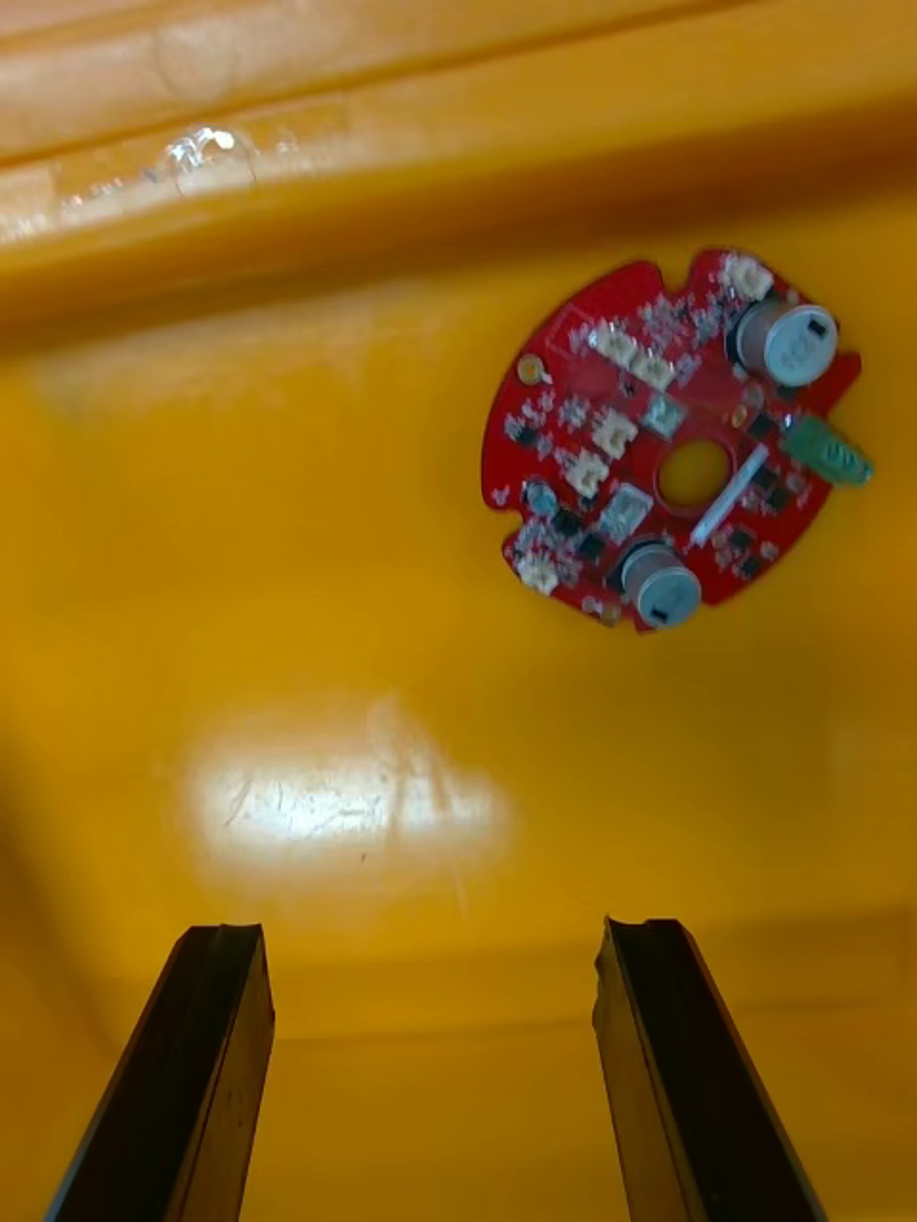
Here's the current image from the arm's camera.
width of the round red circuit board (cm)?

8.9

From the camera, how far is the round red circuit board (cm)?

18.0

